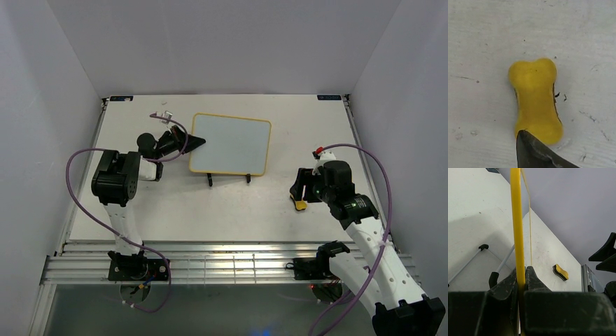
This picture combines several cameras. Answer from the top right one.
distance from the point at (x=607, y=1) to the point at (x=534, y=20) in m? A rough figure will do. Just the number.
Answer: 0.06
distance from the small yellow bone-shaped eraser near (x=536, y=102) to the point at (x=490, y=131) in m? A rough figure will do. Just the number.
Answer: 0.05
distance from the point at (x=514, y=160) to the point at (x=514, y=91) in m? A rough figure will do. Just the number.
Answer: 0.06
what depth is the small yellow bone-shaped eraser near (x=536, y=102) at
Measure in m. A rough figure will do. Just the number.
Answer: 0.25
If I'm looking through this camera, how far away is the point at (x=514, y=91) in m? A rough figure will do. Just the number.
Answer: 0.27
